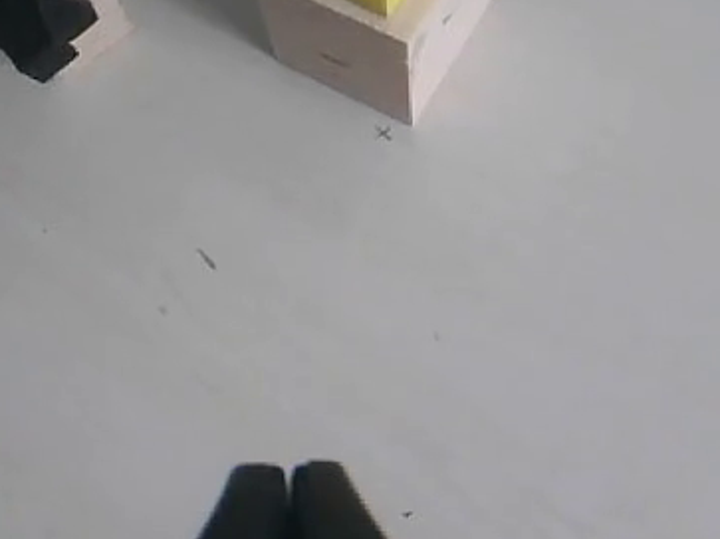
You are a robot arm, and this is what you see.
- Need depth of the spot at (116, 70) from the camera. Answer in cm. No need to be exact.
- About 51 centimeters from the camera.
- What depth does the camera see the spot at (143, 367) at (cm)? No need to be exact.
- About 46 centimeters from the camera.
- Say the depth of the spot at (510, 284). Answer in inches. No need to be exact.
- The camera is 18 inches from the spot at (510, 284).
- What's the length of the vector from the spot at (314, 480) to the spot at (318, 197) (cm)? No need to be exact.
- About 37 centimeters, straight-line.
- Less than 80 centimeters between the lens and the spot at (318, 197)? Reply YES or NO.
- YES
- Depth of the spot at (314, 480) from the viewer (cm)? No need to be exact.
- It's about 11 centimeters away.
